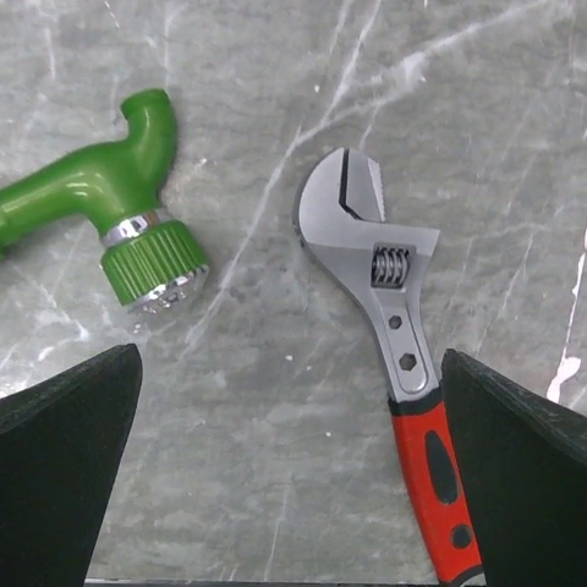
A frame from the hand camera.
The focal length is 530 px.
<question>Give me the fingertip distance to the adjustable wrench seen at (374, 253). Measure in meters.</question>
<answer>roughly 0.107 m</answer>
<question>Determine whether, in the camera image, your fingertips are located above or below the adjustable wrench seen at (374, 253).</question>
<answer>below</answer>
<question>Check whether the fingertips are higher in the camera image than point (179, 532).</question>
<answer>yes</answer>
